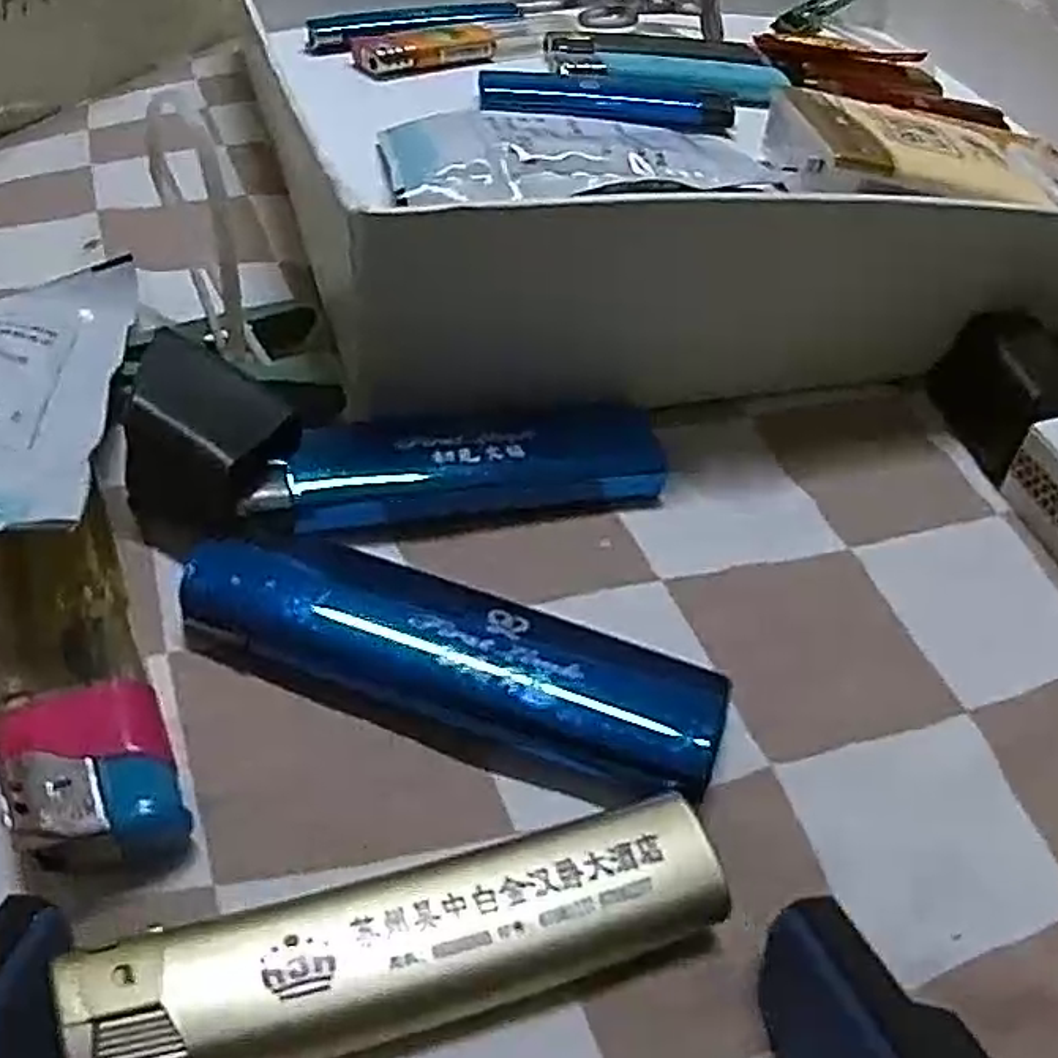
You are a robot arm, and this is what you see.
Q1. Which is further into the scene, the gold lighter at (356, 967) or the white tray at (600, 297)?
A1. the white tray

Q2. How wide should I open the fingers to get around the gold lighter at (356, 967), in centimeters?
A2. 1.8 centimeters

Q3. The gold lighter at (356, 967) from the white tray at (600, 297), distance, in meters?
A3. 0.115 meters

